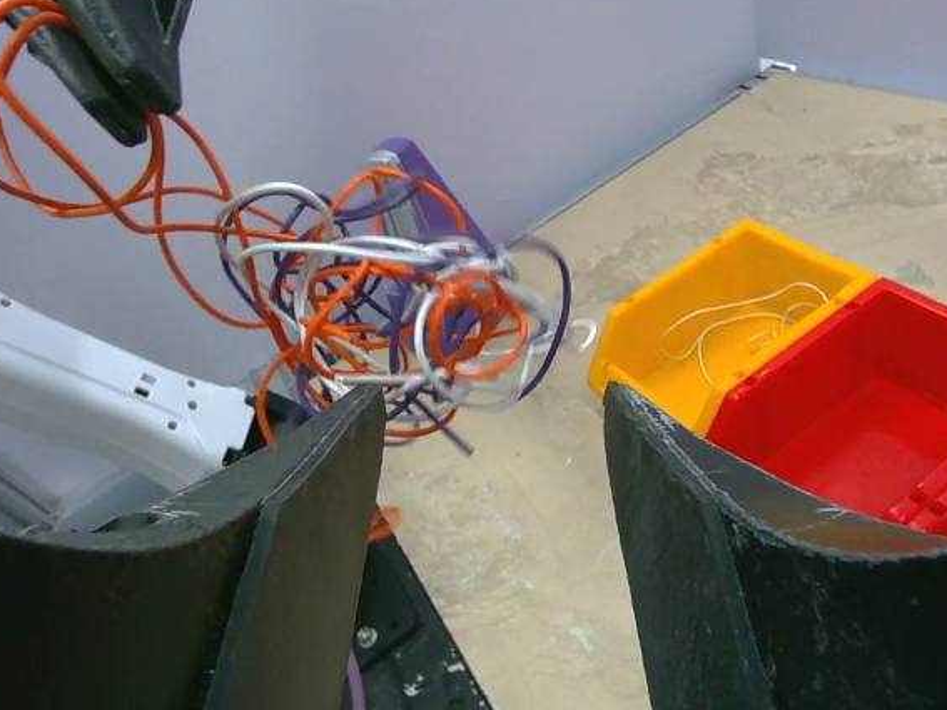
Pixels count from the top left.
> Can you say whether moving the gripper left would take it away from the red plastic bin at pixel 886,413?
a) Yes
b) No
a
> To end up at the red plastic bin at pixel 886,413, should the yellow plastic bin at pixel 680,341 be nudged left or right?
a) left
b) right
b
